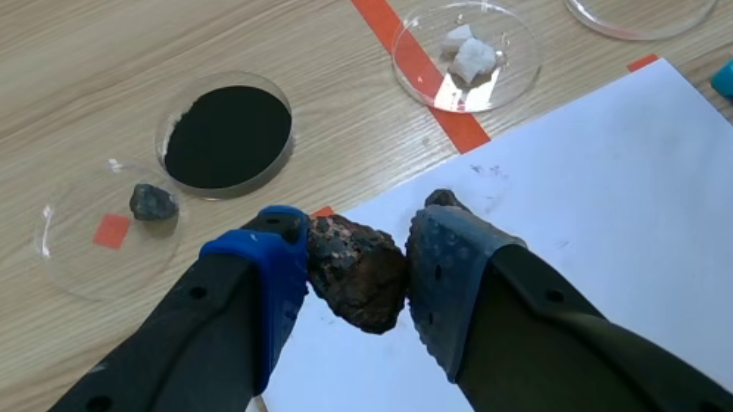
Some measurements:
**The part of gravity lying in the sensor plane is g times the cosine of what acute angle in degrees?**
61 degrees

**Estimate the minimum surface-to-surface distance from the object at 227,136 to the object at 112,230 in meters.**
0.04 metres

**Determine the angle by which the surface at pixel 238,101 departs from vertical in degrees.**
89 degrees

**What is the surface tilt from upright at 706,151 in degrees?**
90 degrees

